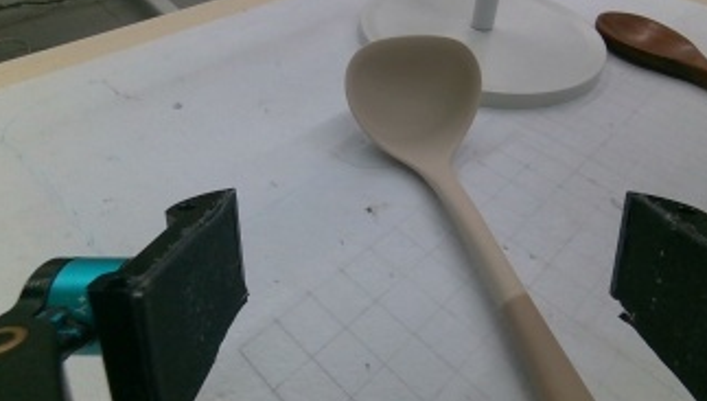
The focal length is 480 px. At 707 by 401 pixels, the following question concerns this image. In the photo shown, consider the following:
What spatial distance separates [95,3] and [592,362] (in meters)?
2.03

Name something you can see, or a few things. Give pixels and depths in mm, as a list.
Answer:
- pale spoon [443, 172]: 275 mm

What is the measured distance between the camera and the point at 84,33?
1603 millimetres

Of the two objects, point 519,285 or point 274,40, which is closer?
point 519,285

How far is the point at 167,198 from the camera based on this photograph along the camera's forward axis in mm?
263

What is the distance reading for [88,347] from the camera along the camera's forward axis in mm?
74

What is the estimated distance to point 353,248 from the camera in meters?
0.24

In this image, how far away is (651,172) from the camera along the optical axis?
0.957ft

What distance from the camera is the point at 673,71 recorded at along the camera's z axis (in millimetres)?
372

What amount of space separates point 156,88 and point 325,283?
0.657 feet

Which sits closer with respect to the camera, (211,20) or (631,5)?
(211,20)

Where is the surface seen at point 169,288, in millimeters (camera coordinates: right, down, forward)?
(-27, 13, 72)

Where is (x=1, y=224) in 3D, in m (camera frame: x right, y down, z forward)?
(-0.176, 0.012, 0.247)

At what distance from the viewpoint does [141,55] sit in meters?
0.36

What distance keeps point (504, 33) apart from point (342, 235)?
0.826 feet

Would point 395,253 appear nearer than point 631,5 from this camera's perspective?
Yes

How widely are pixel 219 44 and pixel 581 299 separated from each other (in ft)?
1.04

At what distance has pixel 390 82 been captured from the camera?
0.28 m
